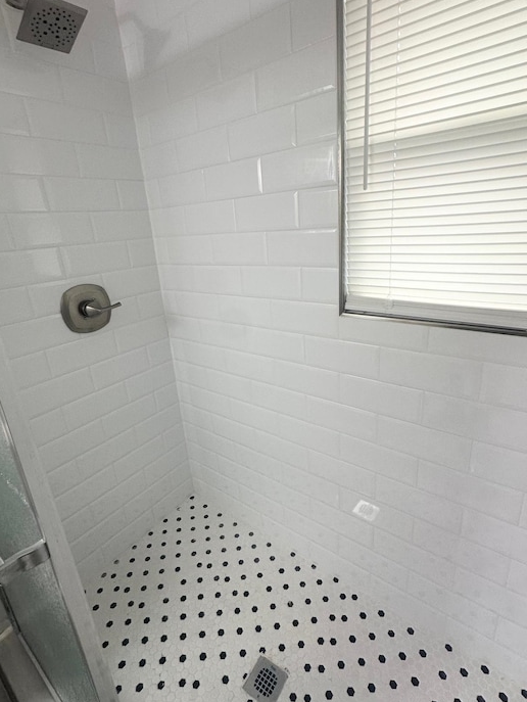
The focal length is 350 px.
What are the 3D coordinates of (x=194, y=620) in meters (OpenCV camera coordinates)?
(-0.26, 0.99, 1.37)

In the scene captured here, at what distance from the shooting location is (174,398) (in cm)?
175

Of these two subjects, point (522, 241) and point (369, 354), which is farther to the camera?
point (369, 354)

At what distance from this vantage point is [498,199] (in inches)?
30.6

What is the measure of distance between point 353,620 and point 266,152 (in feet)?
5.39

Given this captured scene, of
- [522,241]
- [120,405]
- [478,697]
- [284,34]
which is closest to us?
[522,241]

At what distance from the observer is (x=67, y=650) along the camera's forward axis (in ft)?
2.60

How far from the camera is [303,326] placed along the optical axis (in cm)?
119

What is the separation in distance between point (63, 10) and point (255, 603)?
6.64 ft

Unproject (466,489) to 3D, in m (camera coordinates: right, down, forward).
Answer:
(0.58, 0.39, 1.03)

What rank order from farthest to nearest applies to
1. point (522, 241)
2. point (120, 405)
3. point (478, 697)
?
point (120, 405) → point (478, 697) → point (522, 241)

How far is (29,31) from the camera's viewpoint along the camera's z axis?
0.94 m

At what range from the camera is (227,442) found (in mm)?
1660

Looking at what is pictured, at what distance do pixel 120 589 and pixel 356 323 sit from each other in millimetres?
1451

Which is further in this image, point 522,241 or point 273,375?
point 273,375

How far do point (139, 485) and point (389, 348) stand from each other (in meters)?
1.30

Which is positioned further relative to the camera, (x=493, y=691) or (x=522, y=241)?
(x=493, y=691)

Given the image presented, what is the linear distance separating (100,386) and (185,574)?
87 centimetres

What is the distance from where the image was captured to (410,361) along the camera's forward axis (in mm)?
1004

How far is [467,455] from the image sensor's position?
1.00m

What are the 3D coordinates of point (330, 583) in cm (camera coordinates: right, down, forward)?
(27, 93, 147)

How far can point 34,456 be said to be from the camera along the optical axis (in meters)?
0.57

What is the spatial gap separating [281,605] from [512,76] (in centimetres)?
174
